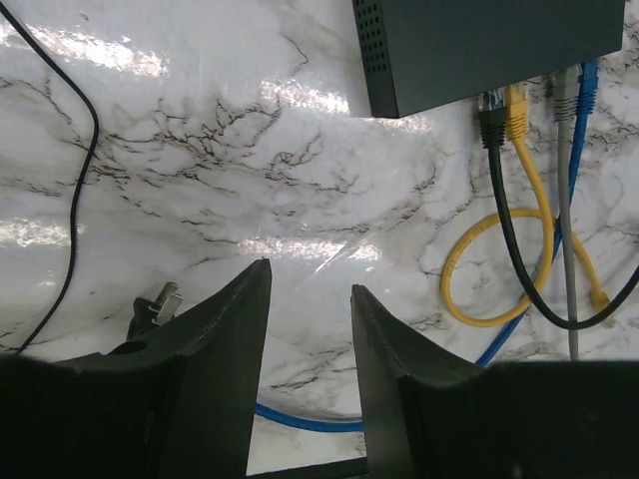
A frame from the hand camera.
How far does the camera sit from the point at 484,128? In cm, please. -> 22.3 cm
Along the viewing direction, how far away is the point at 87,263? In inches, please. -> 7.0 in
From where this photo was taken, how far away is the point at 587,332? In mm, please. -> 351 mm
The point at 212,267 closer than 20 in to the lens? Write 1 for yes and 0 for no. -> 1
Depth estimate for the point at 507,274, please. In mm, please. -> 287 mm
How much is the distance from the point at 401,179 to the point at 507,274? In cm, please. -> 12.4 cm
